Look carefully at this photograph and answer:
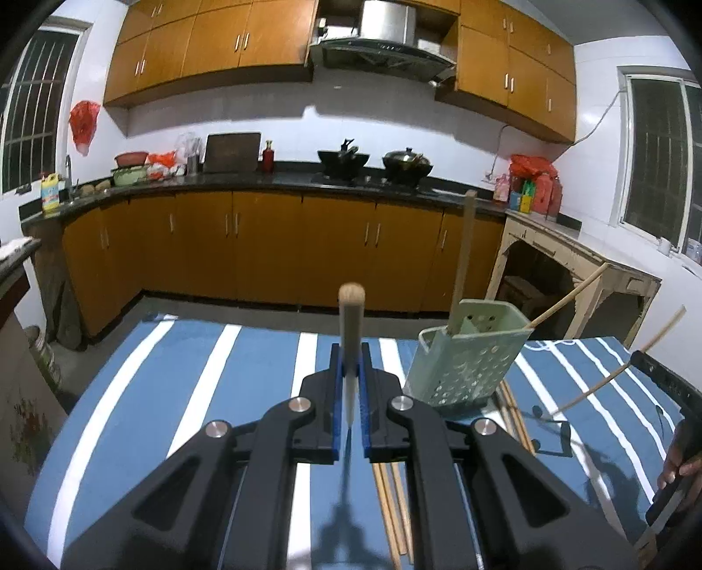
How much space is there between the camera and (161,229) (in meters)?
1.31

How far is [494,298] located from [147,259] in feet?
7.34

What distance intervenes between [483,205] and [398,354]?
4.663 ft

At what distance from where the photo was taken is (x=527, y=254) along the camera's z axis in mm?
1473

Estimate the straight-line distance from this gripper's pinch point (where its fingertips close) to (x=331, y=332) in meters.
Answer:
1.38

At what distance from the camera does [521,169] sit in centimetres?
164.3

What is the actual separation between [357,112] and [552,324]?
1903 mm

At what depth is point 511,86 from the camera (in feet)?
3.84

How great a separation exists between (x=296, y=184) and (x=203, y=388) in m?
1.18

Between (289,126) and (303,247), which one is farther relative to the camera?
(289,126)

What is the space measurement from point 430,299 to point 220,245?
1.30 metres

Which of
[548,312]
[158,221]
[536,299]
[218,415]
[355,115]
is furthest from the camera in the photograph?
[355,115]

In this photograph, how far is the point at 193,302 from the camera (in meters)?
1.56

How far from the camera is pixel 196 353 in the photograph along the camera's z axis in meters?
0.35

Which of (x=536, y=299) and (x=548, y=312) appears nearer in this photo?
(x=548, y=312)

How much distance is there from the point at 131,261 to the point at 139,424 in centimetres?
164.2

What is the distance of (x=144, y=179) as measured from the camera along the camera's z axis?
4.666 ft

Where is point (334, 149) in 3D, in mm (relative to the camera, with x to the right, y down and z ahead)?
(-109, -950, 1705)

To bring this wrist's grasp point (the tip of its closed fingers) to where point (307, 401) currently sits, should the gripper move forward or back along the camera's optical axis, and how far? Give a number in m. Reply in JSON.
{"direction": "back", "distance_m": 0.052}

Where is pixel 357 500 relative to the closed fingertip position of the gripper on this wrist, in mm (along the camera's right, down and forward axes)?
(8, 178, 75)

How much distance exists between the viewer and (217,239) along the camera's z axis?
4.508 ft

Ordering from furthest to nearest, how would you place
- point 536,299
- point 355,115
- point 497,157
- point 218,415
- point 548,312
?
point 497,157, point 355,115, point 536,299, point 218,415, point 548,312

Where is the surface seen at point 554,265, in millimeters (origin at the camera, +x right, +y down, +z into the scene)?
(1337, -139, 1392)

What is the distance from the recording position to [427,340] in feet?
0.97

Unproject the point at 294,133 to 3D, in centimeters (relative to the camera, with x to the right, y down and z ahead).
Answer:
(-39.0, -106.6, 163.2)

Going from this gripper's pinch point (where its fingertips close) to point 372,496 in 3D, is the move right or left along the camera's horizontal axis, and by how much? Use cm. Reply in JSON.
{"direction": "right", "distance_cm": 2.3}

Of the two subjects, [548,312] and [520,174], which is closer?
[548,312]
